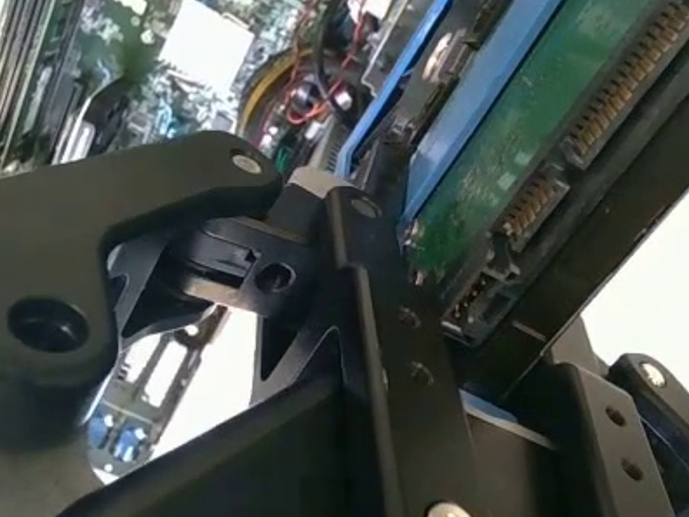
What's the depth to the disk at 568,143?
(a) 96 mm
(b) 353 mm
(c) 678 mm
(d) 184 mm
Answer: a
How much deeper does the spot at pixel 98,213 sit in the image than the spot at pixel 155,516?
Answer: 23 mm
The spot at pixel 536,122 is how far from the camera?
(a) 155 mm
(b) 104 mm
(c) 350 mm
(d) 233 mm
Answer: b
